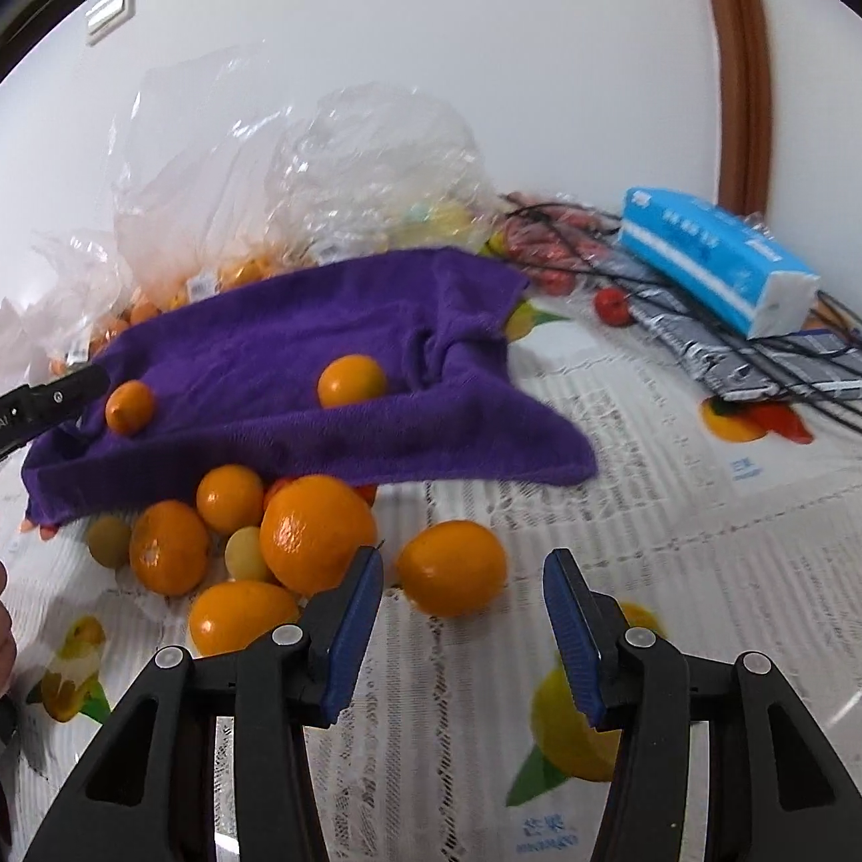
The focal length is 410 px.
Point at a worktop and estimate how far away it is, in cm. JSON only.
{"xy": [687, 505], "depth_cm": 15.5}
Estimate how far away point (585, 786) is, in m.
0.09
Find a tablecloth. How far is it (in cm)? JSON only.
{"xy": [721, 534], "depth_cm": 14.3}
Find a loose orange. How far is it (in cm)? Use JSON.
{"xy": [451, 568], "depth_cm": 12.1}
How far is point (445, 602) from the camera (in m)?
0.12
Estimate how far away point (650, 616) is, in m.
0.13
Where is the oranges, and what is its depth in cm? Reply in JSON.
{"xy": [314, 534], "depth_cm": 12.6}
